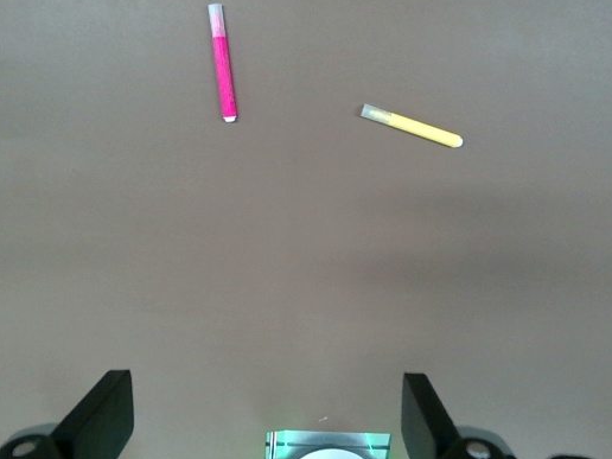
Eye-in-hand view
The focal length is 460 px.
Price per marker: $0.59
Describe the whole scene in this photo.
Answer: Two slim, pen-like objects, one pink and one yellow, lie apart on a plain grey-brown surface. Dark gripper fingers reach in from the lower left and lower right, and part of a shiny teal and white object shows at the bottom edge.
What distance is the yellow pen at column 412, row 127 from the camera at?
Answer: 56.4 cm
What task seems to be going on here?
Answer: Probably picking up or sorting pens
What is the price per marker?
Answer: Each marker costs $0.59.
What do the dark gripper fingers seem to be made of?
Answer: They look like they are made of black plastic.
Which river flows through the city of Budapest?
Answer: The Danube flows through Budapest.
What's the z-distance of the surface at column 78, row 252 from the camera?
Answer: 61.3 cm
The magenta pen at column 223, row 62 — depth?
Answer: 53.2 cm
